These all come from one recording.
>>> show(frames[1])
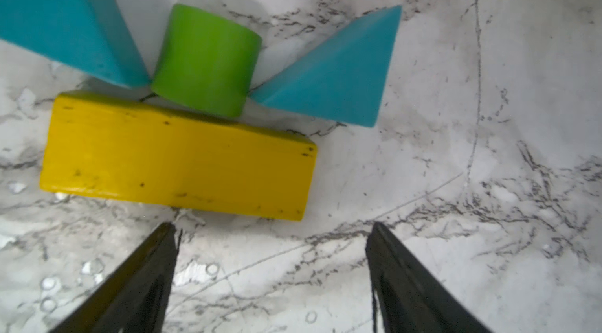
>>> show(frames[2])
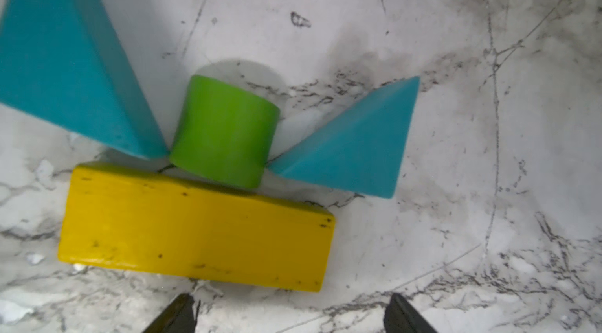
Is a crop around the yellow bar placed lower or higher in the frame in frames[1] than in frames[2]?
higher

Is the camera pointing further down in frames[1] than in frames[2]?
yes

